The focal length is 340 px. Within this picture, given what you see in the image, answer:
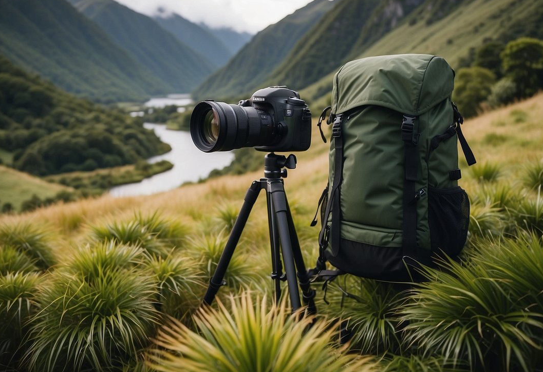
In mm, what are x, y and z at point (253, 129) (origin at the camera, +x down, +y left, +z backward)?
(-328, 105, -1969)

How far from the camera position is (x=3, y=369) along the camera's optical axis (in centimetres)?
229

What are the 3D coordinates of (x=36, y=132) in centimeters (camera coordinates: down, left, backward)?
(-1140, 4995, -7338)

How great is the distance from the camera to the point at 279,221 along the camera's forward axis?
197 cm

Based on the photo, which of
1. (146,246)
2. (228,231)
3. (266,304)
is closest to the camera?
(266,304)

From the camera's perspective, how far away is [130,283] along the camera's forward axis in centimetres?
235

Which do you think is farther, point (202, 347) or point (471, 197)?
point (471, 197)

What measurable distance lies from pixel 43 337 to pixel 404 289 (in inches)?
87.6

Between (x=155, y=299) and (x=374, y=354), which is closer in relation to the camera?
(x=374, y=354)

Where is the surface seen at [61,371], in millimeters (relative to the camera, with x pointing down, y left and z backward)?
(1123, 1274, -2131)

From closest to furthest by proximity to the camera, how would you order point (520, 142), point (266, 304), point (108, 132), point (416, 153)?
point (416, 153), point (266, 304), point (520, 142), point (108, 132)

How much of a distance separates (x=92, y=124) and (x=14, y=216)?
82.3 meters

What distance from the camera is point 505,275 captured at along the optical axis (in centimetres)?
160

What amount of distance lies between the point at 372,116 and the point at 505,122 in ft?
24.8

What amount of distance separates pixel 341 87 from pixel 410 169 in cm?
67

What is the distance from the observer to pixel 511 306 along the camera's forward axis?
1.45 metres

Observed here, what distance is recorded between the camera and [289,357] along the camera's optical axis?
117 centimetres

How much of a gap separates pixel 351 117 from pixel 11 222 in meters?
4.44

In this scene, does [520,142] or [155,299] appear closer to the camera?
[155,299]

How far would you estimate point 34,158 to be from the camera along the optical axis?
6330 centimetres

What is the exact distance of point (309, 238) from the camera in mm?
3694

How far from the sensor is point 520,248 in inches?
70.3

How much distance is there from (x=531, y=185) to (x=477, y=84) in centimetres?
2250
